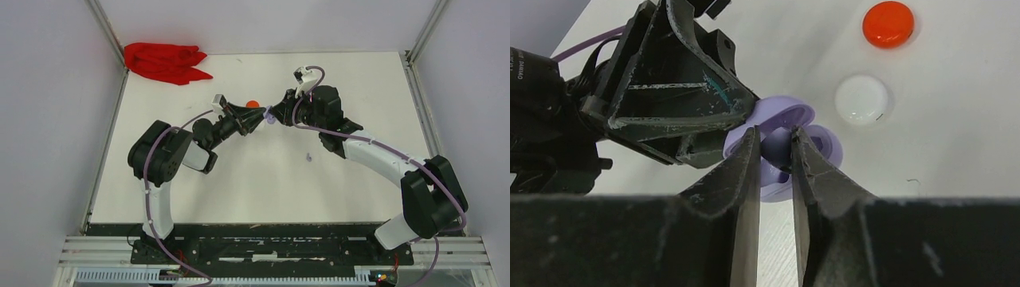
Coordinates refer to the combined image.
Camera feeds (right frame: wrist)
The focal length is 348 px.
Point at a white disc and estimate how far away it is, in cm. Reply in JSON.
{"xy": [861, 99], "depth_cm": 32.6}
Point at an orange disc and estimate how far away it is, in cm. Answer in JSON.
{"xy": [888, 24], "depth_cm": 33.3}
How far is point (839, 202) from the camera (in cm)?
7.3
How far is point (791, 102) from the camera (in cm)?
15.2
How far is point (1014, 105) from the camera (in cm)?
28.1
